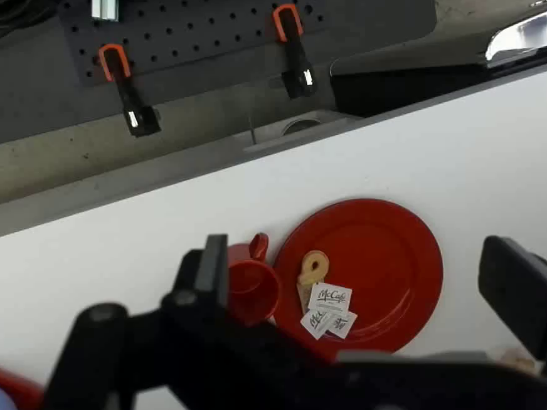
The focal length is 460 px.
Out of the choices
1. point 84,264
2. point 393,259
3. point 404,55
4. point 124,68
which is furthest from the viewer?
point 404,55

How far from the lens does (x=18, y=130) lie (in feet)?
1.873

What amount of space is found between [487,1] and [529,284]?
6.027 feet

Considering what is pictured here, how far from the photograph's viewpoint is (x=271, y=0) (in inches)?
22.40

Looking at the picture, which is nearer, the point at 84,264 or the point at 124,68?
the point at 124,68

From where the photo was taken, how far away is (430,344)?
29.02 inches

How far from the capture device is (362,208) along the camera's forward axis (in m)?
0.646

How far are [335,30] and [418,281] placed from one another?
0.382 meters

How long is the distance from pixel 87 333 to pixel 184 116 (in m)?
1.465

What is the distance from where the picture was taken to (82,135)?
147.9 cm

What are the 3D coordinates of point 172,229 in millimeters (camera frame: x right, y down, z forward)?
(-138, 34, 626)

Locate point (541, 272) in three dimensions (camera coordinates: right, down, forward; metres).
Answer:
(0.073, 0.018, 0.126)

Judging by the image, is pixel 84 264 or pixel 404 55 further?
pixel 404 55

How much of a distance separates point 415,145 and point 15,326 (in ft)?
1.994

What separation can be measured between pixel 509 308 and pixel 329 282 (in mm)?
543

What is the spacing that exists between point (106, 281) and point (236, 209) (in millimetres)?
204

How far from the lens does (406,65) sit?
3.420ft

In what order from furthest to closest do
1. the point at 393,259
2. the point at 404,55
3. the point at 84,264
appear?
the point at 404,55, the point at 393,259, the point at 84,264

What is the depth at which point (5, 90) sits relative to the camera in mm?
556

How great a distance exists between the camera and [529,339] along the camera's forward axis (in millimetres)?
131

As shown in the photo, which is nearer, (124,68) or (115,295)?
(124,68)

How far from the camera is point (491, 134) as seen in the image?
2.183ft

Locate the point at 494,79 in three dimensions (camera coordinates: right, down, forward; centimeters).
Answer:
(33.2, -18.8, 69.7)
